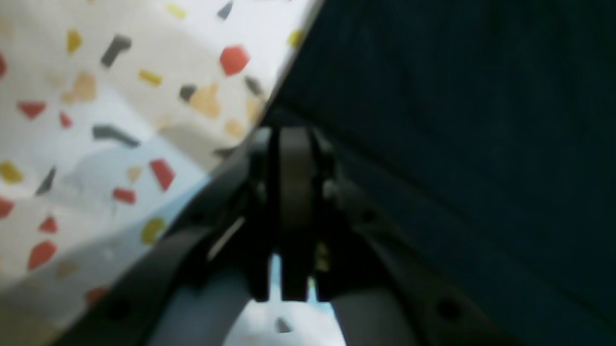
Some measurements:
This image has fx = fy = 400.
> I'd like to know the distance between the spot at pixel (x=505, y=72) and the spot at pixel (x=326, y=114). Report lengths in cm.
9.6 cm
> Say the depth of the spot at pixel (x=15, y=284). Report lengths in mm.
151 mm
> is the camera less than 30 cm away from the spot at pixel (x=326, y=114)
yes
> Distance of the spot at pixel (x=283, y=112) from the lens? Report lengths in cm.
19.1 cm
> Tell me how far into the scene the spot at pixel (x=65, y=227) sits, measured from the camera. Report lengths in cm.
16.4 cm
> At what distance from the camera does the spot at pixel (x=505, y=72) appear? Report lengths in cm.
21.2 cm
